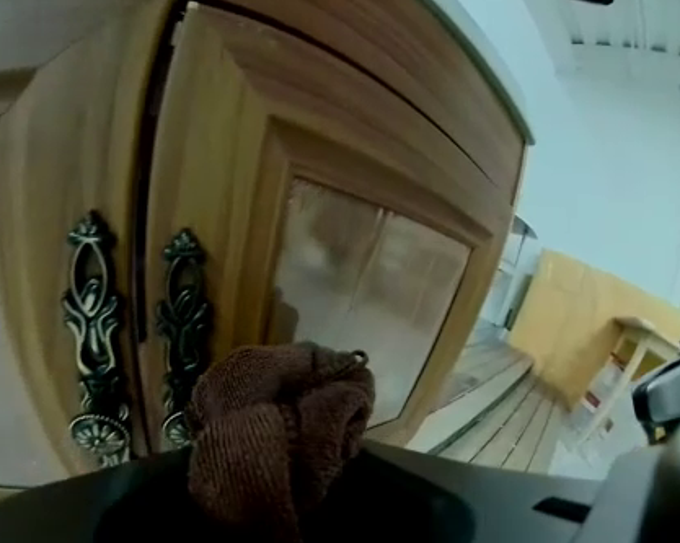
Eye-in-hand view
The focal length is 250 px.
Taking depth into account, what's the distance between the brown cloth at 279,429 and the sink cabinet at 243,136? A rough figure will do.
I get 9 cm.

Work out how far the surface at 445,436 is from the camera's viewpoint. A rough figure will do.
I'd say 58 cm.

Report the point-to-point distance between the surface at 292,167 and the surface at 408,255. A rough figure will do.
~8 cm

Tell me how far into the scene the brown cloth at 279,429 sits, measured from the camera. A rough figure will do.
About 6 cm from the camera.

Estimate the camera's range to the sink cabinet at 243,136. A rough figure will do.
Estimated at 7 cm.

Find which of the surface at 292,167 and the surface at 408,255 lies farther from the camera.
I'd go with the surface at 408,255.

what is distance of the surface at 366,206 to the camera
A rough figure will do.
11 cm from the camera.

